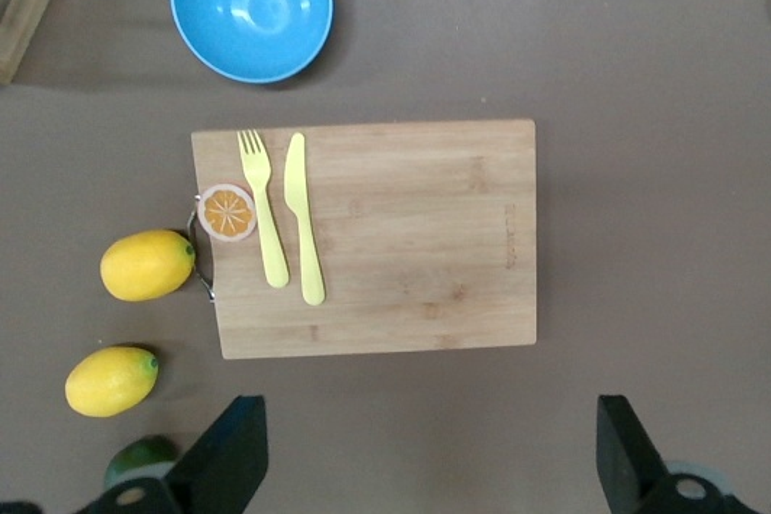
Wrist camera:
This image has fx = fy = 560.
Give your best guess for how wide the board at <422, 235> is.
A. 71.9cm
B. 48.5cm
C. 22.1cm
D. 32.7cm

D

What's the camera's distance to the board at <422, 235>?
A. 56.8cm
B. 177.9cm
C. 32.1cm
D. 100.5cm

A

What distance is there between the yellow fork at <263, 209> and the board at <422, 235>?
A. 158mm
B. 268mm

A

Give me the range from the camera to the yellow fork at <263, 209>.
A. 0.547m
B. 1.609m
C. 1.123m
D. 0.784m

A

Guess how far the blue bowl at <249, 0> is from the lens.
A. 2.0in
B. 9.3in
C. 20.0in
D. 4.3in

C

